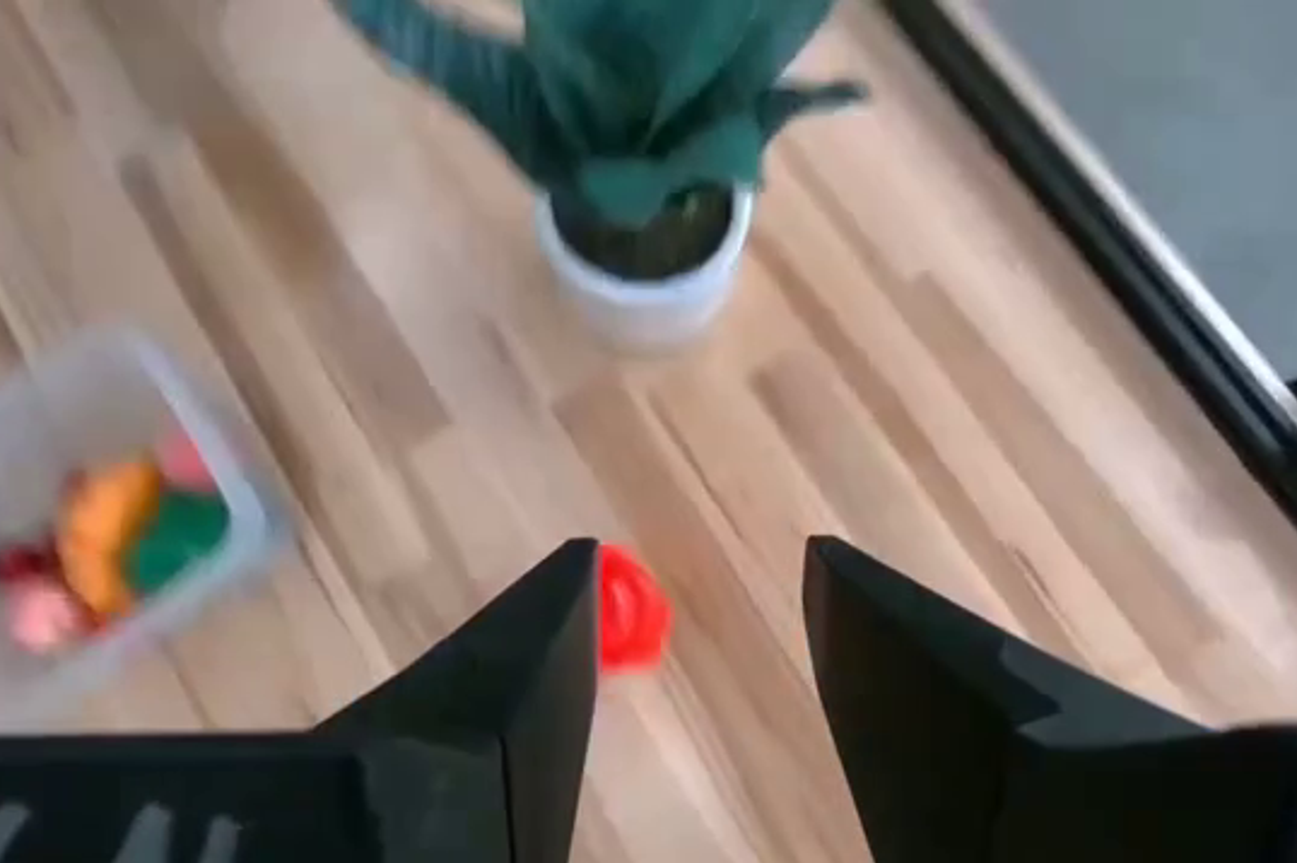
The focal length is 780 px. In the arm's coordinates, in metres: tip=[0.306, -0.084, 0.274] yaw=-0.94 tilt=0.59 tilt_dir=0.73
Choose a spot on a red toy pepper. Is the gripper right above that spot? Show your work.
Red toy pepper: pixel (635, 606)
Spot straight below the gripper: (694, 603)
Error right in the image ~ -0.027 m
Error up in the image ~ -0.003 m
Image right, in the arm's axes = (cos(yaw), sin(yaw)) = (cos(-0.94), sin(-0.94)) = (0.590, -0.808)
Image up, in the arm's axes = (-sin(yaw), cos(yaw)) = (0.808, 0.590)
Move = error right * image right + error up * image up = -0.027 * (0.590, -0.808) + (-0.003) * (0.808, 0.590) = (-0.018, 0.020) m
Goal = tip + move = (0.306, -0.084) + (-0.018, 0.020) = (0.288, -0.064) m
Distance to move = sqrt((-0.018)**2 + 0.020**2) = 0.027 m
Lined up (within 0.02 m)? 0.027 >= 0.02, so no
